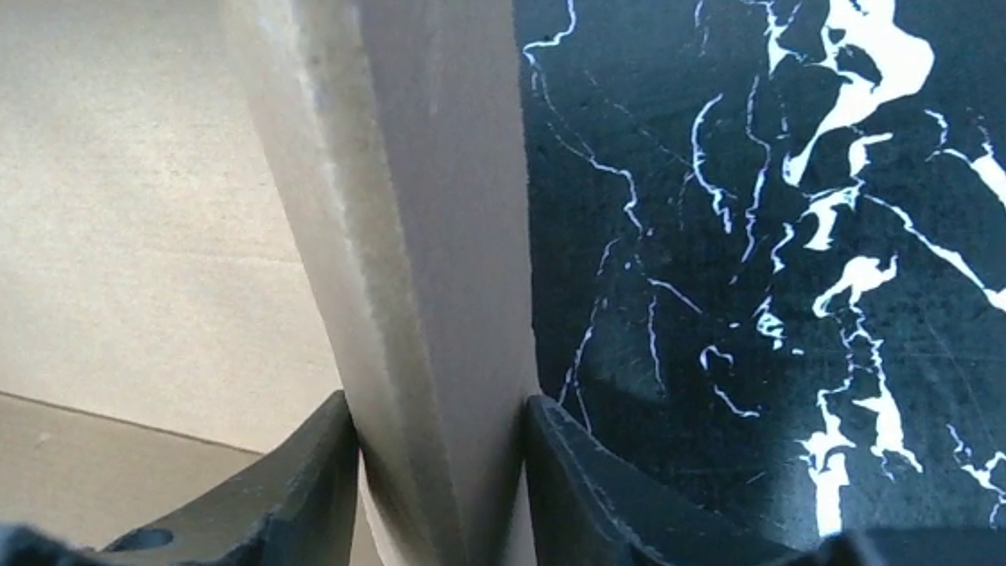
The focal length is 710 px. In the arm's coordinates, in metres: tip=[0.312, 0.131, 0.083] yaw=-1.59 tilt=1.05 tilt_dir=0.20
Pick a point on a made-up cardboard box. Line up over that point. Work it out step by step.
Made-up cardboard box: at (103, 329)
Going straight down, the gripper lands at: (528, 412)
Error right in the image ≈ -0.124 m
Error up in the image ≈ 0.028 m
Image right, in the arm's axes = (cos(yaw), sin(yaw)) = (cos(-1.59), sin(-1.59)) = (-0.019, -1.000)
Image up, in the arm's axes = (-sin(yaw), cos(yaw)) = (1.000, -0.019)
Move = error right * image right + error up * image up = -0.124 * (-0.019, -1.000) + 0.028 * (1.000, -0.019) = (0.030, 0.123) m
Target = tip + move = (0.312, 0.131) + (0.030, 0.123) = (0.342, 0.254) m
Length of the move = sqrt(0.030^2 + 0.123^2) = 0.127 m
Already lined up (within 0.02 m)? 0.127 >= 0.02, so no
